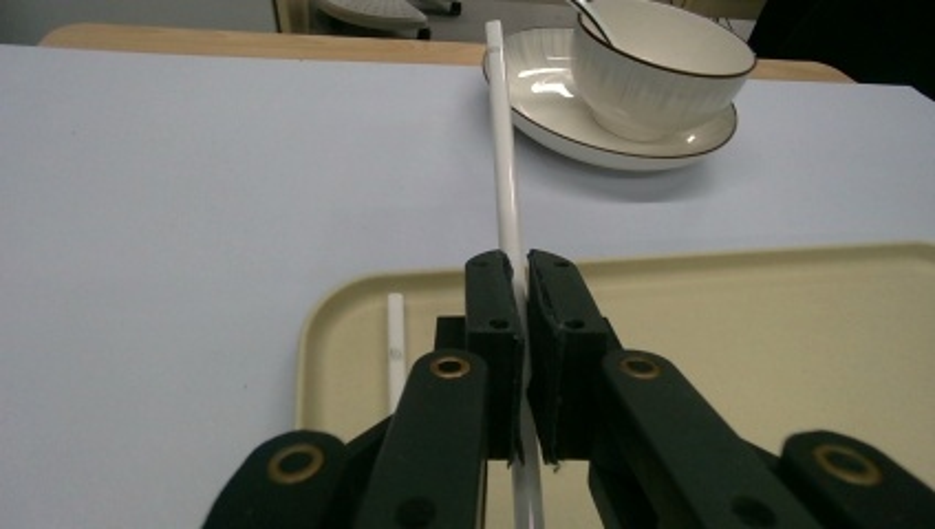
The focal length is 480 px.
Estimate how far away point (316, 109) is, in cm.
32.4
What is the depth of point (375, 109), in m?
0.333
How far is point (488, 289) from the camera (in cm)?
8.9
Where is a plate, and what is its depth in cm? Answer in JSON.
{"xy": [534, 60], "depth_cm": 37.9}
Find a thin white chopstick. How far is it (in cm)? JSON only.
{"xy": [528, 483], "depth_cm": 8.5}
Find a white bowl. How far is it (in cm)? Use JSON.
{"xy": [658, 82], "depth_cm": 27.0}
